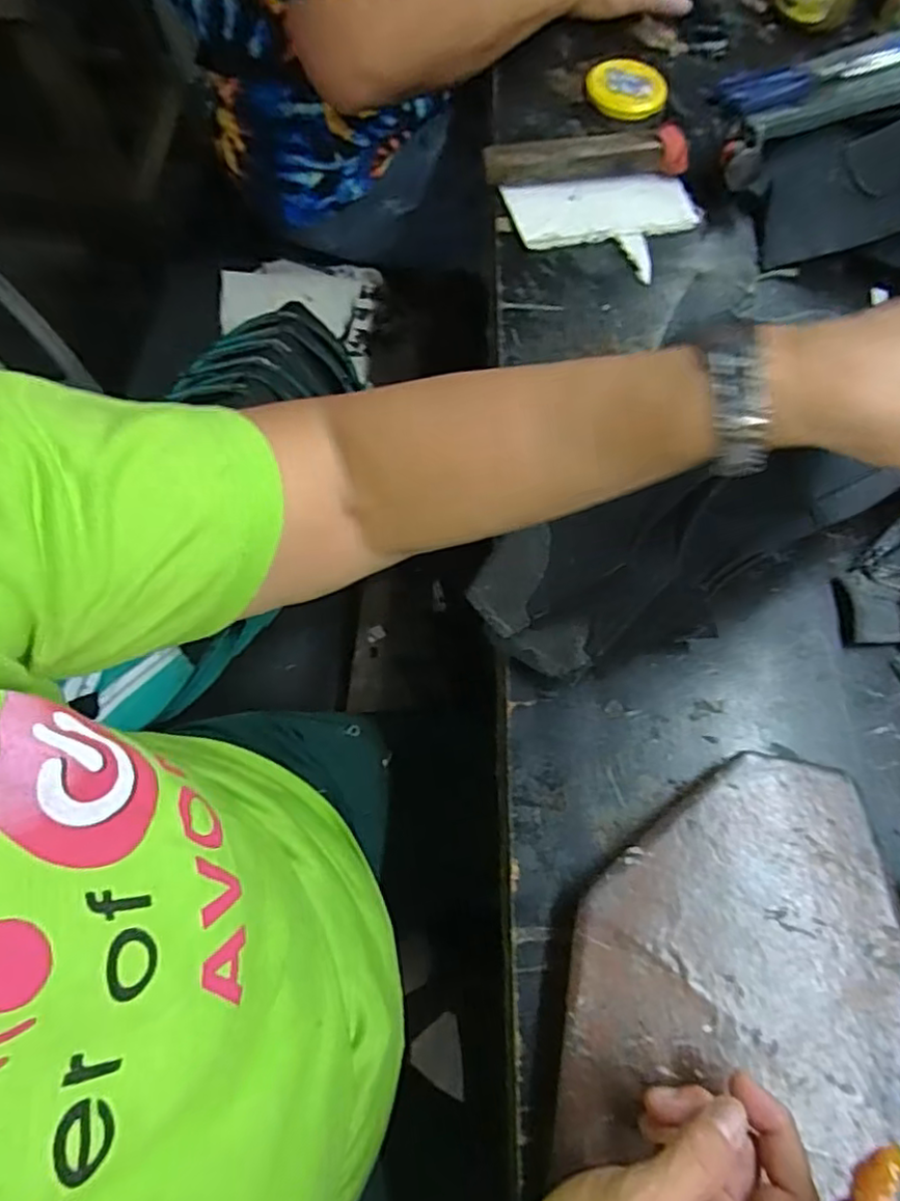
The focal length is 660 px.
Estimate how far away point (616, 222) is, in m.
0.542
